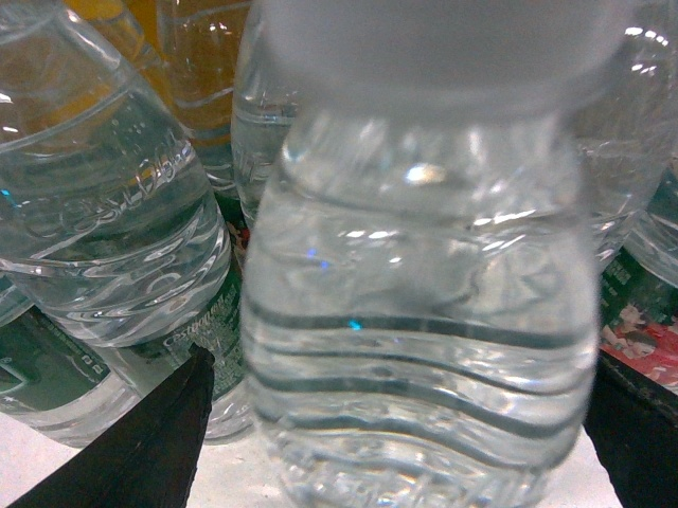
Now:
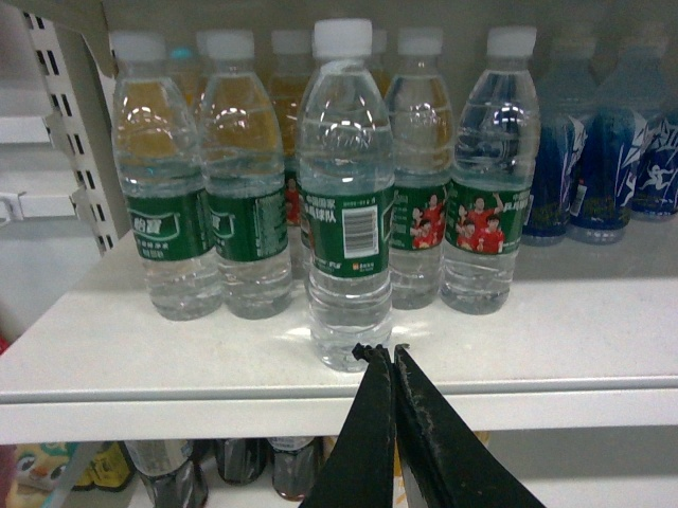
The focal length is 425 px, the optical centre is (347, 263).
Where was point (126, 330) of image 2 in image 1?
[7, 473]
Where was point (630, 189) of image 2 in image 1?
out of view
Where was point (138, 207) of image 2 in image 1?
out of view
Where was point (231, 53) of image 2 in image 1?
out of view
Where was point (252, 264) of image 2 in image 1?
hidden
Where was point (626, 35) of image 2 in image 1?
out of view
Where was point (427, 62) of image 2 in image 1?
out of view
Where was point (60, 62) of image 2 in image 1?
out of view
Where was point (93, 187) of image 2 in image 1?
out of view
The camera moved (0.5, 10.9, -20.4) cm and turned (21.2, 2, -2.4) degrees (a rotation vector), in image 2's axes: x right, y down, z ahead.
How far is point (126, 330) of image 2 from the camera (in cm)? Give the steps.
In image 1: (7, 473)
Lens distortion: small
Without the rotation = (7, 473) rotated by (-21.2, -2, 2.4) degrees = (-151, 718)
Parallax in y = 718 - 330 = 388 px
Pixels from centre = 718 - 263 = 455 px
Depth = (focal length * move down - pixels from centre * move ahead) / parallax = (425 * 10.9 - 455 * (-20.4)) / 388 = (4632.5 - (-9282)) / 388 = 13914.5 / 388 = 35.9 cm
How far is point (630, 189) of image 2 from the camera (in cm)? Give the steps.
In image 1: out of view, so can't triangulate
Depth by eye: about 46.8 cm
